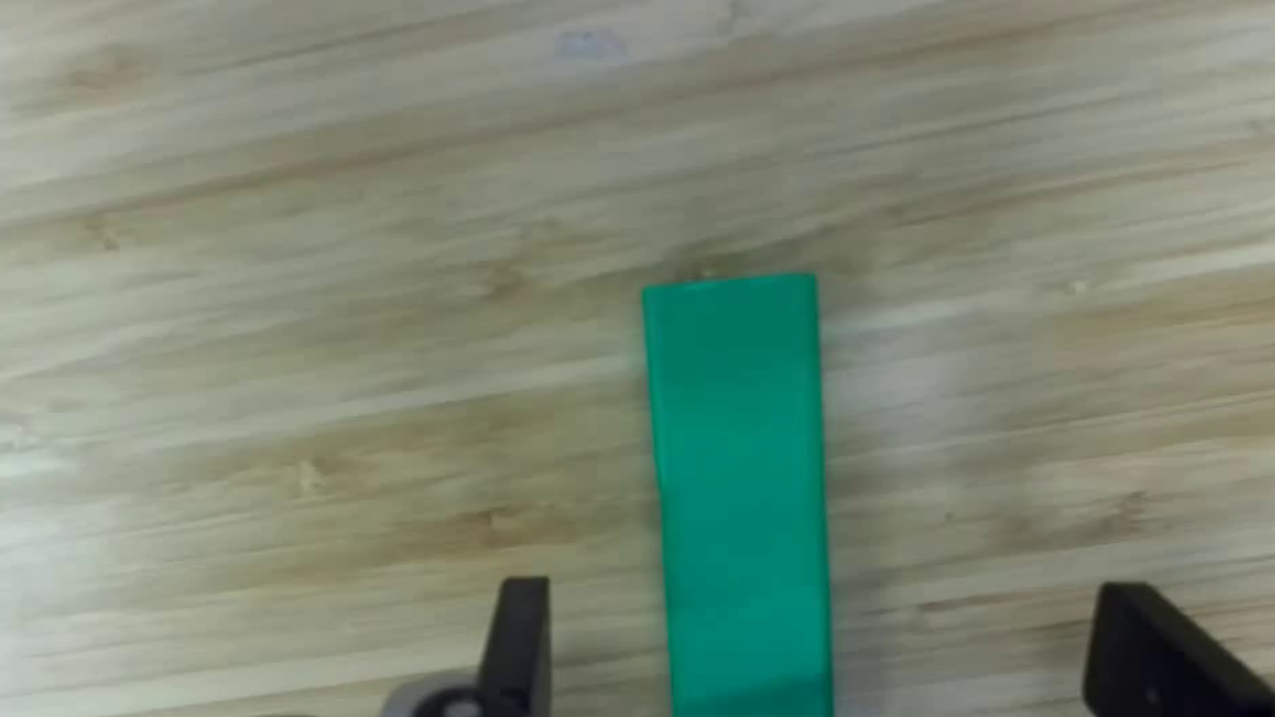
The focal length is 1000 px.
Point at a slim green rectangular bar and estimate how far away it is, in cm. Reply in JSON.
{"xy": [733, 357], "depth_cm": 16.2}
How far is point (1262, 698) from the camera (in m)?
0.126
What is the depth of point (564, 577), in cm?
19.1
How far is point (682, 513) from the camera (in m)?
0.168
